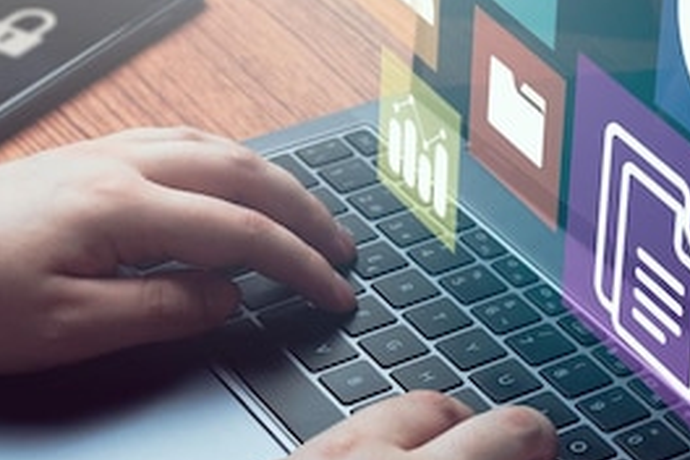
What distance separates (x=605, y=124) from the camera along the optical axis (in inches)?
31.0

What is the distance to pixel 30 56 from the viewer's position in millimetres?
983

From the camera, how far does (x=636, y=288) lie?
30.7 inches

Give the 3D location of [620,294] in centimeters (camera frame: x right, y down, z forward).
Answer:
(12, 3, 79)

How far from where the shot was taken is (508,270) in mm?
817

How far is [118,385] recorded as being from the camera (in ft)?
2.49

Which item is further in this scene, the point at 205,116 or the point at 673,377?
the point at 205,116

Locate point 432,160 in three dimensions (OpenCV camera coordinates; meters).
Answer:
(0.04, -0.03, 0.89)

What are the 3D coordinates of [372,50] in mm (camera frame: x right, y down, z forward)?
(15, -97, 992)

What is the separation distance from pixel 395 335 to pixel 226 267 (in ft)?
0.27

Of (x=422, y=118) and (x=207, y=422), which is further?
(x=422, y=118)

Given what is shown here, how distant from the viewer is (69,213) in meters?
0.78

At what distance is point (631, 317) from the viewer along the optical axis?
2.56ft

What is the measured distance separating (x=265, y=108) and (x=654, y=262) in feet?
0.88

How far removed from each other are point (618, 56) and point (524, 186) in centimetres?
10

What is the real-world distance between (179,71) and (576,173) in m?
0.27

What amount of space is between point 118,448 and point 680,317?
0.79ft

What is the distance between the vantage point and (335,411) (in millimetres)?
743

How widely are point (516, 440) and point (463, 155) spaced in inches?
9.7

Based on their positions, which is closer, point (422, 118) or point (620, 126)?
point (620, 126)

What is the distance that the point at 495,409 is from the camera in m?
0.71
